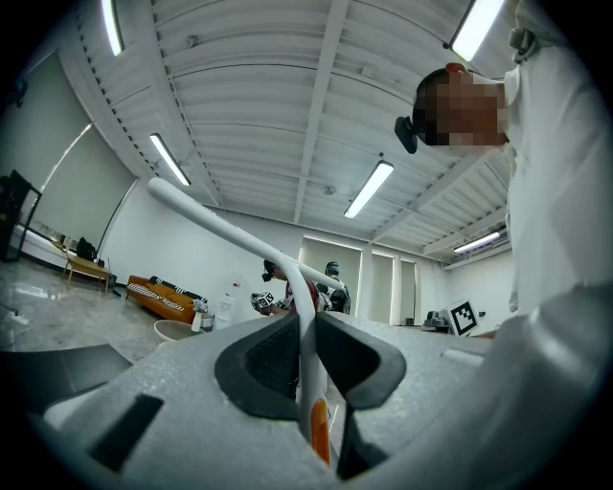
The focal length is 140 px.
The range from the camera to the spot at 257,174 is 2.32 meters.
The distance from the camera to the spot at 312,141 is 1.50 meters.
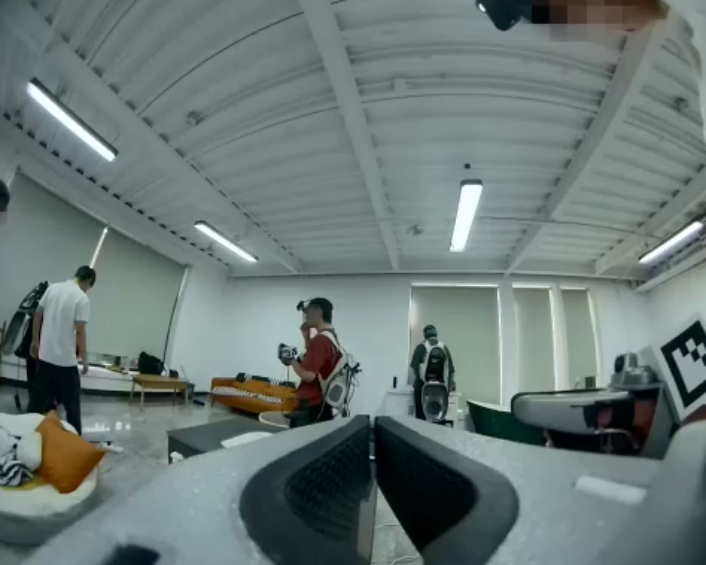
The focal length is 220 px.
The range from the camera to the spot at 346,283 is 4.32 meters.
The distance from the camera to the spot at 329,103 is 1.54 meters.
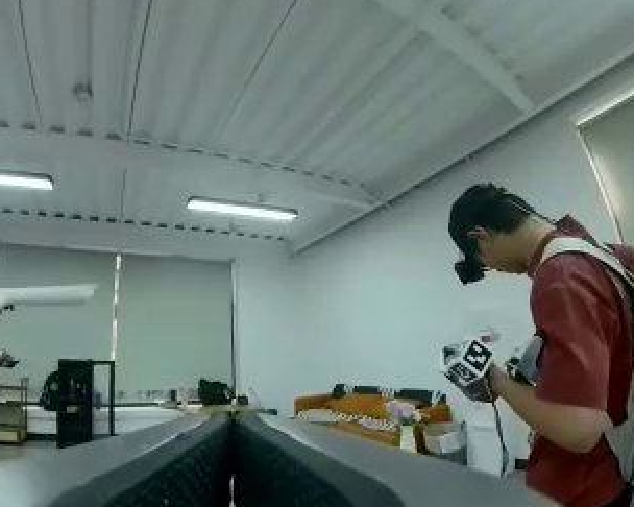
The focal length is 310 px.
The range from the camera to the spot at 107,11 is 1.22 meters.
The distance from the camera to the spot at 393,266 is 3.74 meters.
